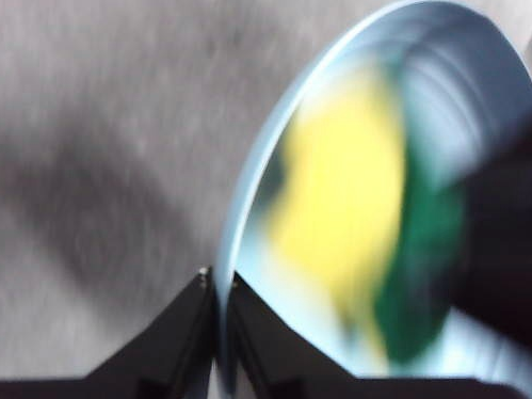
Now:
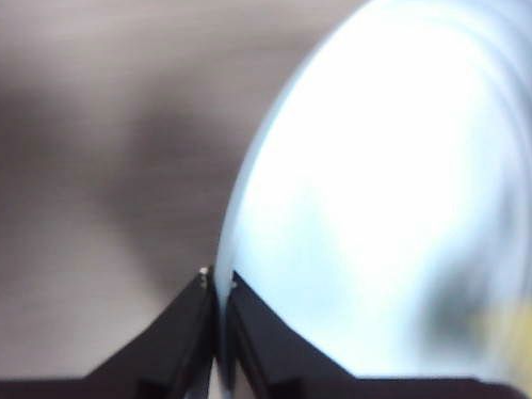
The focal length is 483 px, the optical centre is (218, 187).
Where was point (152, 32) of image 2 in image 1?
out of view
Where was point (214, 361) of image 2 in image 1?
on the gripper
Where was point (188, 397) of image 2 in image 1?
on the gripper
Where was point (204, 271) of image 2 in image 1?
on the gripper
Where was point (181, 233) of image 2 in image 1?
out of view
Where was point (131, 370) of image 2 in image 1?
on the gripper
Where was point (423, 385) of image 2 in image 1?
on the gripper
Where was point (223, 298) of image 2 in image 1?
on the gripper
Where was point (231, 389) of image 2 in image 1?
on the gripper
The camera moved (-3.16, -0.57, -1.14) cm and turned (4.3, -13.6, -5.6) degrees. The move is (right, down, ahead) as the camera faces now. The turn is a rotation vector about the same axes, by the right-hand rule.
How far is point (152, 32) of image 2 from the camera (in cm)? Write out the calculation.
In image 1: out of view, so can't triangulate
Depth by eye ≈ 28.5 cm
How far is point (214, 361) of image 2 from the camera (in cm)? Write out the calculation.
In image 1: it moves with the camera, so can't triangulate
Depth by eye ≈ 11.8 cm
